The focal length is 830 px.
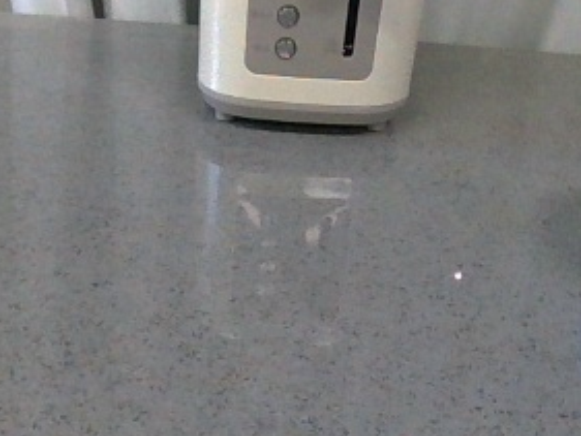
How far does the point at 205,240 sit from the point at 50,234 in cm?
8.4

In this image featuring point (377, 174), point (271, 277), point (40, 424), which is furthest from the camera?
point (377, 174)

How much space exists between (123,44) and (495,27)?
0.354 m

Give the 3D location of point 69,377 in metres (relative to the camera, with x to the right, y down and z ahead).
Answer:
(-0.092, 0.066, 0.331)

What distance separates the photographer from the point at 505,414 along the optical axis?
335 millimetres

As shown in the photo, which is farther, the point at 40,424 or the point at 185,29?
the point at 185,29

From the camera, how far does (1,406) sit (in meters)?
0.311

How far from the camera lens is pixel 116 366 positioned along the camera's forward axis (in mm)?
340

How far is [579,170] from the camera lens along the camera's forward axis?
1.853 ft

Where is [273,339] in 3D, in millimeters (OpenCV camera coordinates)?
(-8, 55, 367)

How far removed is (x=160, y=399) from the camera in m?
0.323

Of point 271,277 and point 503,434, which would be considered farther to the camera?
point 271,277

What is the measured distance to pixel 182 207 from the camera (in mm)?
475

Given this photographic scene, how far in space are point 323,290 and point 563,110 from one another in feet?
1.163

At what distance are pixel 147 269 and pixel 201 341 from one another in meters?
0.068

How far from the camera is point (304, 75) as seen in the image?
21.83 inches

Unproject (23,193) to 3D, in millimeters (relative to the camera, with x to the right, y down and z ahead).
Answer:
(-158, -15, 480)

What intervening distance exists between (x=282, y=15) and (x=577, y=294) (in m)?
0.250

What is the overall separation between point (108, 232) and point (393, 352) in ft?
0.563

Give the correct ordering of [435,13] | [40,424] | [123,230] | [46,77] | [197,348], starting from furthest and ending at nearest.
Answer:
[435,13] > [46,77] > [123,230] > [197,348] > [40,424]

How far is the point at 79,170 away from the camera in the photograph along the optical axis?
0.512 metres

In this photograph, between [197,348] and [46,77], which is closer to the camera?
[197,348]

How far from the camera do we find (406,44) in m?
0.559
